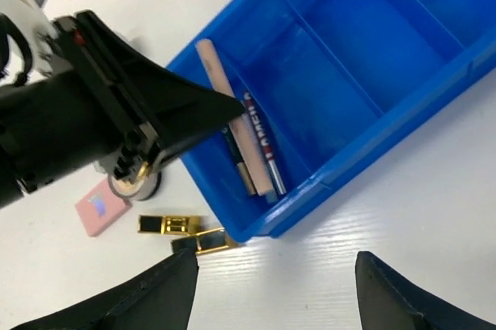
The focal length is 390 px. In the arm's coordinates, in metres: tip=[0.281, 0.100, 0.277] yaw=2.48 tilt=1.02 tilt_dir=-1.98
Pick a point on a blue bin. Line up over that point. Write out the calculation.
Blue bin: at (348, 57)
Spot straight below the gripper: (385, 253)
Error right in the picture ≈ -0.032 m
Error up in the picture ≈ 0.205 m
Picture right, in the arm's axes = (cos(yaw), sin(yaw)) = (cos(2.48), sin(2.48)) = (-0.789, 0.614)
Picture up, in the arm's axes = (-sin(yaw), cos(yaw)) = (-0.614, -0.789)
Move = error right · picture right + error up · picture up = -0.032 · (-0.789, 0.614) + 0.205 · (-0.614, -0.789) = (-0.101, -0.181) m
New position = tip + move = (0.281, 0.100) + (-0.101, -0.181) = (0.180, -0.081) m
Length of the move = √((-0.101)² + (-0.181)²) = 0.207 m
Lined up before the move (within 0.02 m)? 0.207 ≥ 0.02, so no
